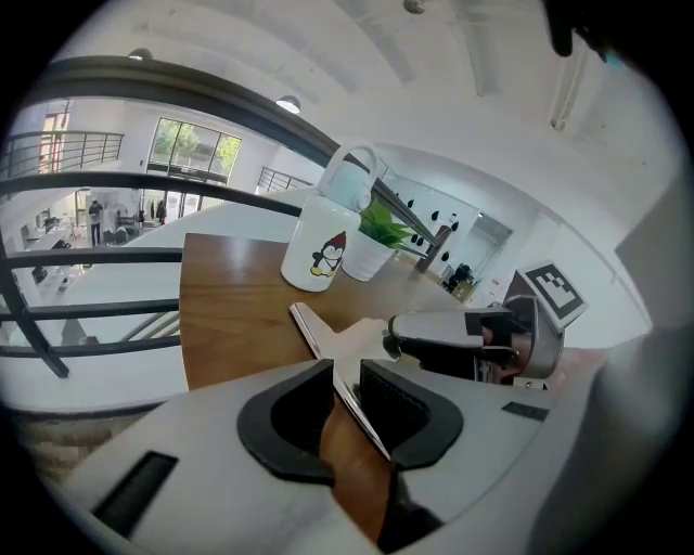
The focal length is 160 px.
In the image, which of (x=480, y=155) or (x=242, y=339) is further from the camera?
(x=480, y=155)

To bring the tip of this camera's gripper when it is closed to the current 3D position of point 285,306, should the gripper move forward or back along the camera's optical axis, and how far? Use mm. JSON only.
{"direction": "forward", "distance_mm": 88}

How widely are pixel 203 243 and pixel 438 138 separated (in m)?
3.189

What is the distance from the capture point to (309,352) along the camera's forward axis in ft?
0.514

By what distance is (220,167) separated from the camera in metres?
4.237

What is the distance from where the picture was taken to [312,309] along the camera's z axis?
0.217m

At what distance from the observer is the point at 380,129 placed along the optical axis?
249.6 centimetres

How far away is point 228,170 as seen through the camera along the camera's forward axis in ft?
14.724

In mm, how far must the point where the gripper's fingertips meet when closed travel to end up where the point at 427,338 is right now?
63

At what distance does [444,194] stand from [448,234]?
239.2cm

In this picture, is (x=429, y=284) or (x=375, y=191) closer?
(x=375, y=191)

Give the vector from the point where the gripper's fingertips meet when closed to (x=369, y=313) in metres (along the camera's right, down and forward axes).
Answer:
(0.029, 0.008, 0.167)

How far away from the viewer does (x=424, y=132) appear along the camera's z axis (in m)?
2.016

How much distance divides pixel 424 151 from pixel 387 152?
171.4 cm

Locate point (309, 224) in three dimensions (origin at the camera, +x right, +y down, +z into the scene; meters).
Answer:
(-0.049, -0.069, 0.201)

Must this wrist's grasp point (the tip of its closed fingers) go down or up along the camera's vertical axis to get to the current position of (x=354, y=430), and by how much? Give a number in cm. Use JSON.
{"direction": "down", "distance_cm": 6.8}

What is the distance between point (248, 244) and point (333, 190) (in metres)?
0.200

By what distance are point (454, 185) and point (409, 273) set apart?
13.055ft

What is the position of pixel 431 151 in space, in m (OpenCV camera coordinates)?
(1.296, -1.984, 2.007)

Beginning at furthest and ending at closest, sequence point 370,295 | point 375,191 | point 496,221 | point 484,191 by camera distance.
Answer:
point 496,221 > point 484,191 > point 375,191 > point 370,295

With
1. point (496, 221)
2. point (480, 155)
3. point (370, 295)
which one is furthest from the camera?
point (496, 221)

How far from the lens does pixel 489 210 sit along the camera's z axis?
2934 millimetres

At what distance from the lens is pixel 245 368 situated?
112 mm

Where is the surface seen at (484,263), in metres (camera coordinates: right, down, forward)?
(4.129, -0.441, 4.115)

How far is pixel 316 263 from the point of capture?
21.9 cm

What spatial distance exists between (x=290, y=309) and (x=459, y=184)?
4.499 m
